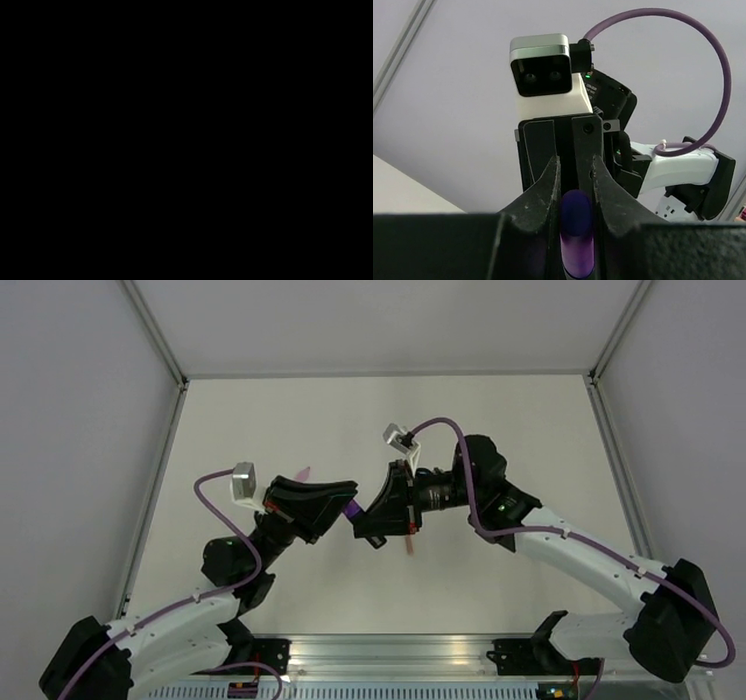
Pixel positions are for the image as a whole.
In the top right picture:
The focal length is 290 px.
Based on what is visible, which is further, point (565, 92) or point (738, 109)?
point (738, 109)

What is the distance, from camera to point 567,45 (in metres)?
0.196

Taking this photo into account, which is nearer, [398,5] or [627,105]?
[627,105]

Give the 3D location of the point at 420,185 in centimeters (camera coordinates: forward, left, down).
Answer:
(80.3, 36.8, 11.9)

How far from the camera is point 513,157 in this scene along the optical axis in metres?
0.840

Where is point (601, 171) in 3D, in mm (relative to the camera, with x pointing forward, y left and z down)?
(119, -17, 13)

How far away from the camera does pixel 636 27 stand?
76.5cm

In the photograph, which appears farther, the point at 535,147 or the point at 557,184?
the point at 535,147

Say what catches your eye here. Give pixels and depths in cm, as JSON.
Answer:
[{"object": "purple pen cap", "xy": [576, 226], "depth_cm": 10.8}]

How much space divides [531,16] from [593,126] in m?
0.698

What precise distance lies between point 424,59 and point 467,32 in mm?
149

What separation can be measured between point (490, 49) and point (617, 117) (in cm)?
63.3

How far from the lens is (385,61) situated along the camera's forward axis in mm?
840

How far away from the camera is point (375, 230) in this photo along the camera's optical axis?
0.120 feet

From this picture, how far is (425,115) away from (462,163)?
17.8 centimetres

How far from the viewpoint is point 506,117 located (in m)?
0.835

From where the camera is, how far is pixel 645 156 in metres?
0.369

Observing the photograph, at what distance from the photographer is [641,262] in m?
0.036
